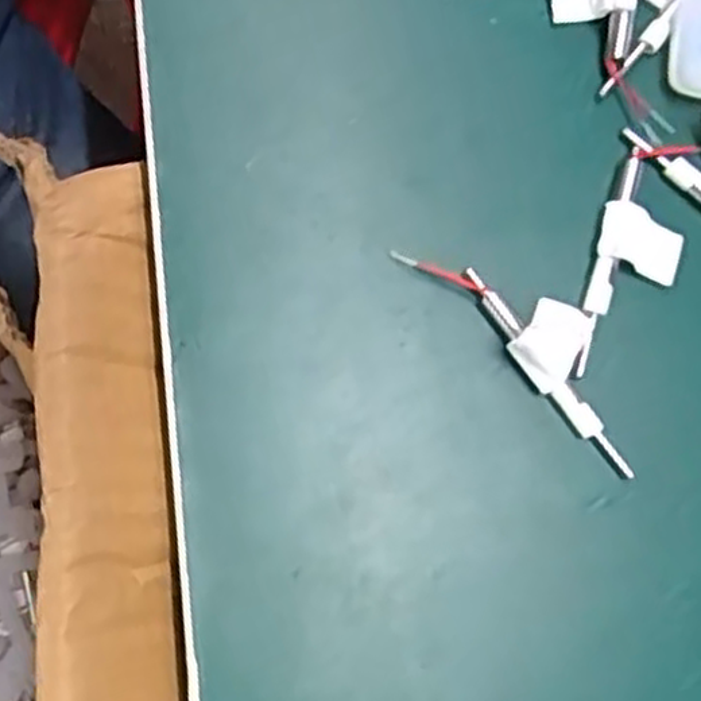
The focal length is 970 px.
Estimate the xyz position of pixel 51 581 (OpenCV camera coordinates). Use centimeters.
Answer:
(-6.5, 5.0, 20.8)

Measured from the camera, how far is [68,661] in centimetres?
20.7

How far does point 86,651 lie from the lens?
0.689 feet

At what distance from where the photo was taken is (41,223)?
0.224 metres

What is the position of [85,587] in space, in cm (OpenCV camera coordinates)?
(-5.8, 5.2, 21.0)

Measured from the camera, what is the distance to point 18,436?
0.603m

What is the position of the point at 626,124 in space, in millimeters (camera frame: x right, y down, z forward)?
(65, -55, 241)

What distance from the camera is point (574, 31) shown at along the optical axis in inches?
9.70

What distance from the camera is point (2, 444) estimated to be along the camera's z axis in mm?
597

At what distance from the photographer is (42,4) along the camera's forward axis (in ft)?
1.983

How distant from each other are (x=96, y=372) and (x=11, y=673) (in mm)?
425

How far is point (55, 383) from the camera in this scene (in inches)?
8.47

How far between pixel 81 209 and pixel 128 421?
53mm

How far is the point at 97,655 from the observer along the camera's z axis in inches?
8.39
